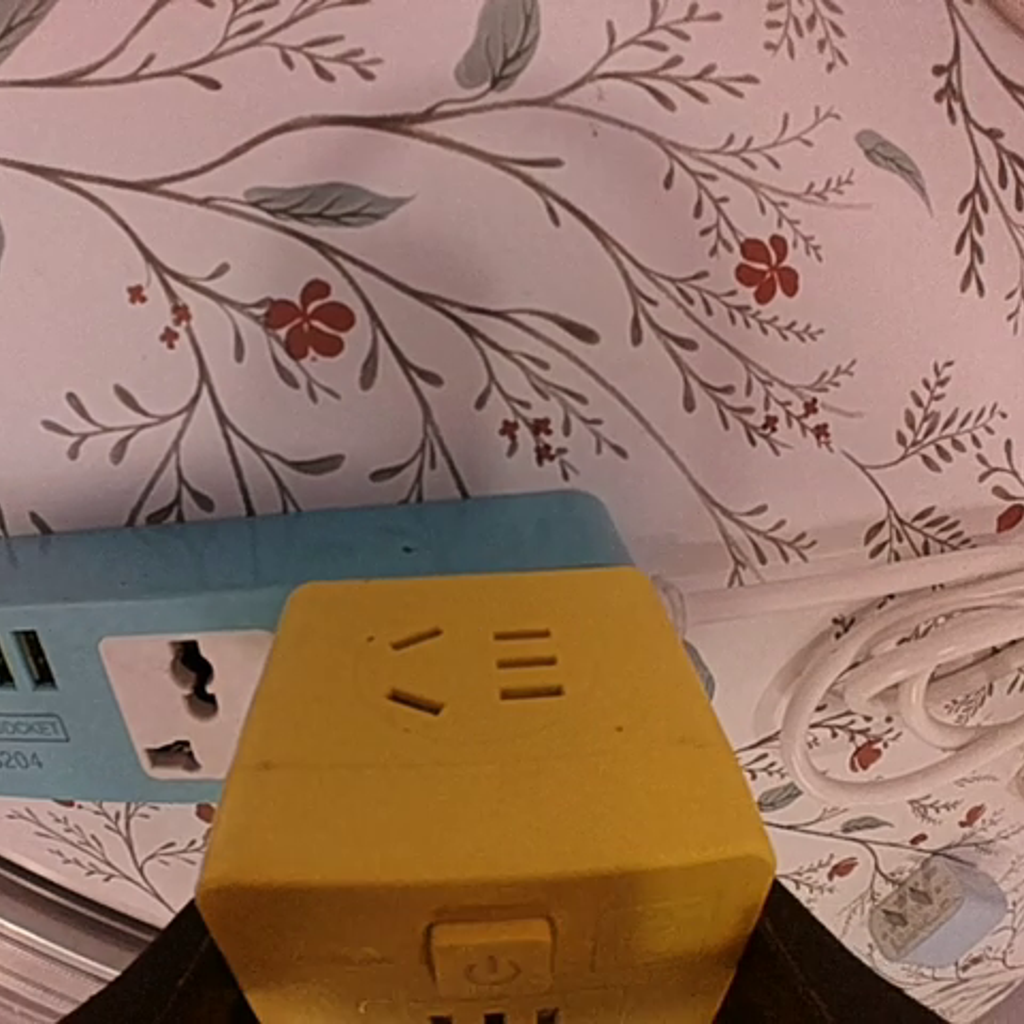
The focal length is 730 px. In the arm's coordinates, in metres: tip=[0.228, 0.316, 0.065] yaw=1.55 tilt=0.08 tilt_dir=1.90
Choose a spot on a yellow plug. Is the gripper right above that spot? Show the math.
Yellow plug: pixel (489, 820)
Where the gripper would land: (462, 630)
Gap right in the picture ≈ -0.001 m
Gap up in the picture ≈ 0.030 m, after correcting for the viewing angle (in raw pixels, the point is below the landing spot)
Picture right, in the arm's axes = (cos(yaw), sin(yaw)) = (cos(1.55), sin(1.55)) = (0.021, 1.000)
Picture up, in the arm's axes = (-sin(yaw), cos(yaw)) = (-1.000, 0.021)
Move = gap right × picture right + gap up × picture up = -0.001 × (0.021, 1.000) + 0.030 × (-1.000, 0.021) = (-0.030, 0.000) m
Goal = tip + move = (0.228, 0.316) + (-0.030, 0.000) = (0.198, 0.316) m
Distance to move = √((-0.030)² + 0.000²) = 0.030 m
Lined up (within 0.02 m)? 0.030 ≥ 0.02, so no
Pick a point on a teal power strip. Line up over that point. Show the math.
Teal power strip: pixel (62, 666)
Where the gripper would land: (462, 630)
Gap right in the picture ≈ -0.075 m
Gap up in the picture ≈ 0.013 m, after correcting for the viewing angle (in raw pixels, the point is below the landing spot)
Picture right, in the arm's axes = (cos(yaw), sin(yaw)) = (cos(1.55), sin(1.55)) = (0.021, 1.000)
Picture up, in the arm's axes = (-sin(yaw), cos(yaw)) = (-1.000, 0.021)
Move = gap right × picture right + gap up × picture up = -0.075 × (0.021, 1.000) + 0.013 × (-1.000, 0.021) = (-0.015, -0.075) m
Goal = tip + move = (0.228, 0.316) + (-0.015, -0.075) = (0.213, 0.241) m
Distance to move = √((-0.015)² + (-0.075)²) = 0.076 m
Lined up to begin with (within 0.02 m)? 0.076 ≥ 0.02, so no
